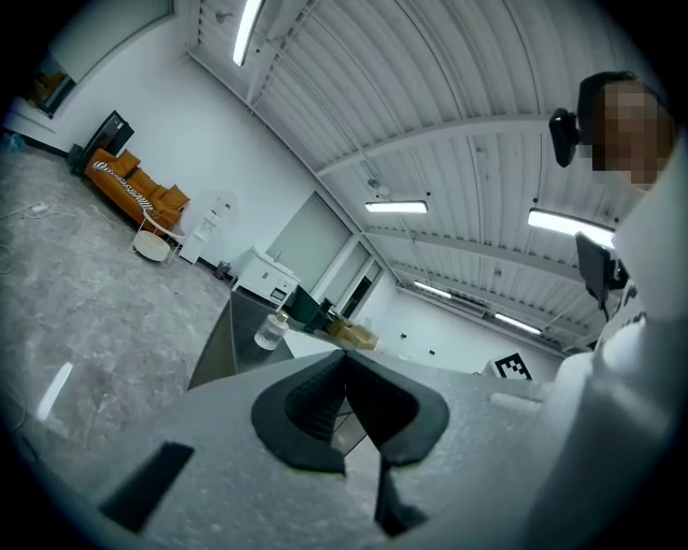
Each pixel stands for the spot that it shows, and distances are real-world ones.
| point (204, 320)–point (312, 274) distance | 2.8 m |
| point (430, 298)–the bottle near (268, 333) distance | 5.7 m |
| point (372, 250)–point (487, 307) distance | 3.8 m |
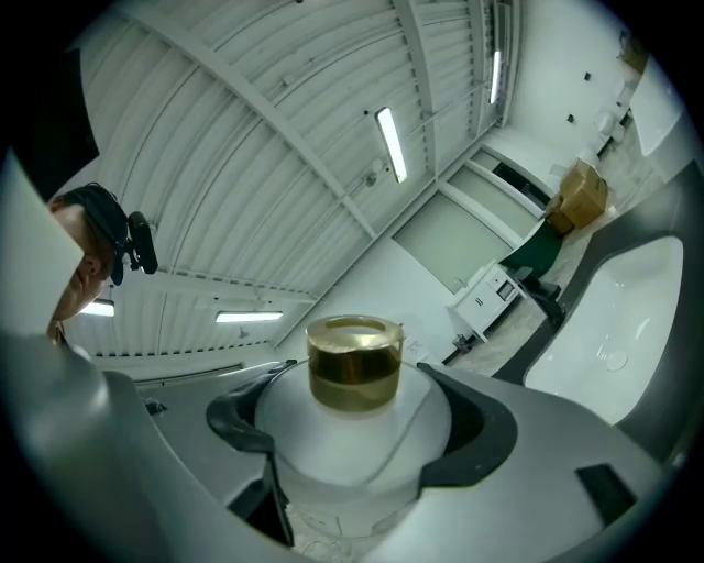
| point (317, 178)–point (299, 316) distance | 3.0 m |
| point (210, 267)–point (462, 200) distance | 4.5 m |
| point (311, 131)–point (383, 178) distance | 1.5 m |
